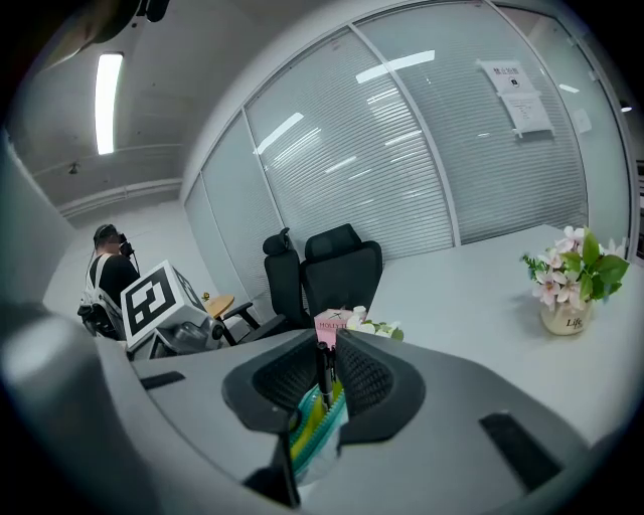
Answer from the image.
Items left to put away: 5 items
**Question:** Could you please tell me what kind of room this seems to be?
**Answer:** An office or workspace

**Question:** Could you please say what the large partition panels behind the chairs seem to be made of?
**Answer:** They seem to be made of glass, set in a light frame.

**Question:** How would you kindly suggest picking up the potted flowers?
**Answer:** Grip the pot gently, not the petals

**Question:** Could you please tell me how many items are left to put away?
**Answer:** There are 5 items left to put away.

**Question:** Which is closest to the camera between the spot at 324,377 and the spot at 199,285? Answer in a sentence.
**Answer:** It's the spot at 324,377.

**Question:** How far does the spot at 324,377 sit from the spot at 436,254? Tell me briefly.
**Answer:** Roughly 82.3 cm in a straight line.

